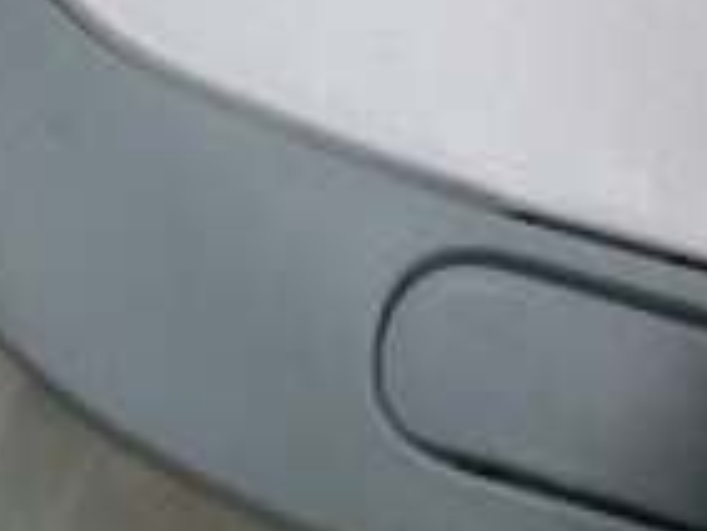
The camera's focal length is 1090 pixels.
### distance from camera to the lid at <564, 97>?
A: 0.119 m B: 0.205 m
A: 0.119 m

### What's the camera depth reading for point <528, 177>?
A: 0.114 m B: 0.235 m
A: 0.114 m

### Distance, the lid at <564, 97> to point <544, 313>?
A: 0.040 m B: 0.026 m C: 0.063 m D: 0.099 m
B: 0.026 m

